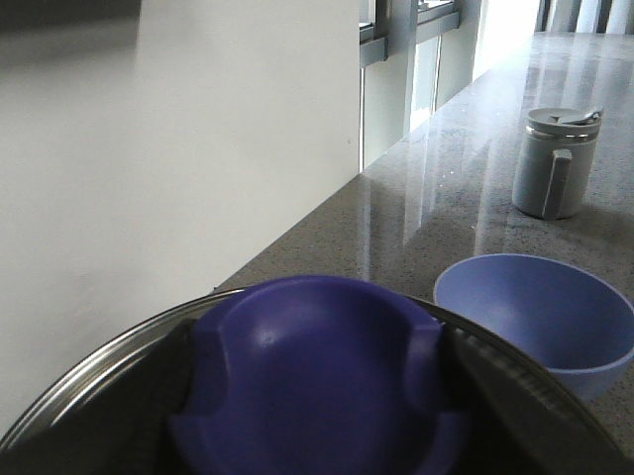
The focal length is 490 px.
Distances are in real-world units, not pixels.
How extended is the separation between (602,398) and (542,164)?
306 millimetres

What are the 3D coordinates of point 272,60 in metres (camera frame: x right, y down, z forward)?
(-0.047, -0.164, 0.512)

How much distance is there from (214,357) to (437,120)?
0.97 metres

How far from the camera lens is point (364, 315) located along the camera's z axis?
0.11m

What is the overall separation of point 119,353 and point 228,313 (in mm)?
122

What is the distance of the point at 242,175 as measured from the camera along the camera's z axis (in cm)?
50.9

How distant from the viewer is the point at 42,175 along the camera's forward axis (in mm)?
323

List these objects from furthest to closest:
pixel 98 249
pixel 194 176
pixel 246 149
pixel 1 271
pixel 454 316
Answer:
pixel 246 149, pixel 194 176, pixel 98 249, pixel 1 271, pixel 454 316

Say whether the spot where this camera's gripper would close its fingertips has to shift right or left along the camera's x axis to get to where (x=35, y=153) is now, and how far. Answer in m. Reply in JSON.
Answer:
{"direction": "left", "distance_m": 0.181}

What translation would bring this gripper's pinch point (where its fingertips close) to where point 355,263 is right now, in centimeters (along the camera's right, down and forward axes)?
(4.3, 1.9, 43.5)

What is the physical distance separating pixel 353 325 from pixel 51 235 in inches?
11.65

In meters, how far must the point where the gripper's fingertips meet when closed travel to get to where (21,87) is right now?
0.28

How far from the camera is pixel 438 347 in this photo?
0.360 ft

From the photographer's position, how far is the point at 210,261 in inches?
19.53

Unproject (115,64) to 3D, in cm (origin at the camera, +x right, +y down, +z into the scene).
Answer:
(-14.5, -11.0, 35.3)

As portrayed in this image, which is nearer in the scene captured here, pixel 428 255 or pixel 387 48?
pixel 428 255

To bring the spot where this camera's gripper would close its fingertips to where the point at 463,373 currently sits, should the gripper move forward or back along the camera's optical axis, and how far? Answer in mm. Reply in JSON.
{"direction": "back", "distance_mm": 22}

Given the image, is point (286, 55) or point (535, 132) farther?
point (535, 132)

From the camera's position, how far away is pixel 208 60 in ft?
1.42

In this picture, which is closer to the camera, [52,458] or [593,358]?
[52,458]

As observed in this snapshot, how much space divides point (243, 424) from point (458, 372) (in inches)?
1.70

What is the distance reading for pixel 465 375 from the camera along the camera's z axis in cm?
9.4

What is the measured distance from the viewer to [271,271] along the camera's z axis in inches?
21.24

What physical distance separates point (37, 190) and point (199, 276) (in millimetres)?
192

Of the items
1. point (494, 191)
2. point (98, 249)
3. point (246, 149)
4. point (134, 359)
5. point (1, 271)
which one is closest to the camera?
point (134, 359)

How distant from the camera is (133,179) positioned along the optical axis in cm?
38.8

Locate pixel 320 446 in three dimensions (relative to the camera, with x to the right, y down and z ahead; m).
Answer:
(0.001, 0.043, 0.093)
